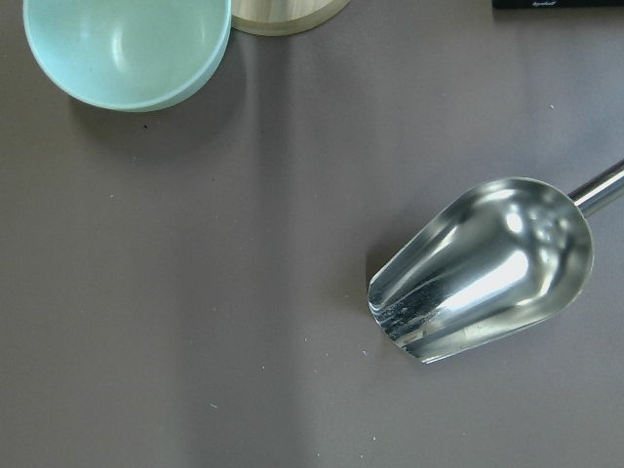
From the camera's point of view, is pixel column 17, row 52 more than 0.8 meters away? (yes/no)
No.
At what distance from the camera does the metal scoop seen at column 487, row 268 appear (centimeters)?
Approximately 30.2 centimeters.
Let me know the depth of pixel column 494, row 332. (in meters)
Approximately 0.304 meters.
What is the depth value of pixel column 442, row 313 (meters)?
Approximately 0.309 meters.
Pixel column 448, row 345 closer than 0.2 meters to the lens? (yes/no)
No.
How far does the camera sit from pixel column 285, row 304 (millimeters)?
Approximately 331 millimeters.
